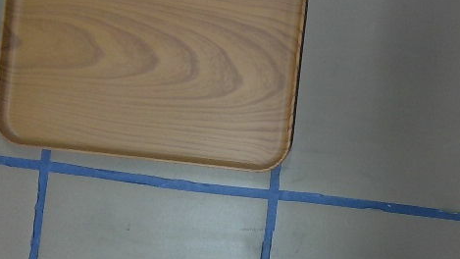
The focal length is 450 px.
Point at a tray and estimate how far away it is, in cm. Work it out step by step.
Position in the image: (149, 51)
Edges: (3, 35), (298, 67)
Apparent size = √((298 - 3)² + (67 - 35)²) = 297 px
Physical size ≈ 31.3 cm
Distance = focal length × physical size / apparent size = 450 × 31.3 / 297 = 47.4 cm
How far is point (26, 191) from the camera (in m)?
0.479
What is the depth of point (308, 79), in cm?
48.1
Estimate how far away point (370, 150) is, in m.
0.483
